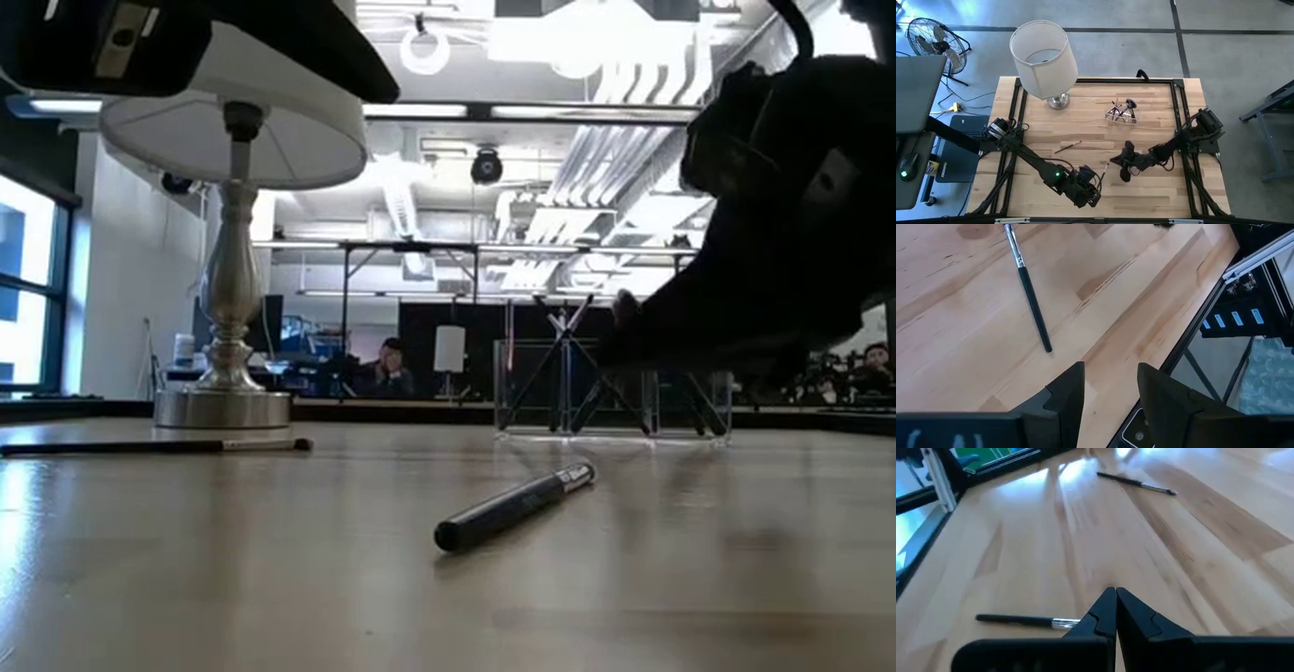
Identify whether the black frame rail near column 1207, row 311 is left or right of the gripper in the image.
right
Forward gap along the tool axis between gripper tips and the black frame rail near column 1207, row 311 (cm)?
22.9 centimetres
